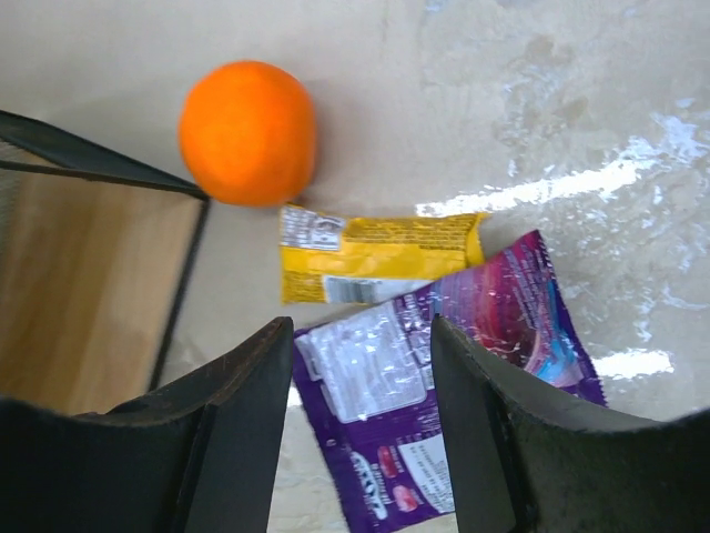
Which of the orange located at (247, 122) or the yellow packet located at (338, 260) has the larger y coordinate if y increases downward in the image?
the yellow packet
To grab the orange located at (247, 122), should the operator jog the gripper to the left or right, as seen in the camera image?
left
Is a leftward sweep from the image centre the one that risks meeting the orange located at (247, 122)?
yes
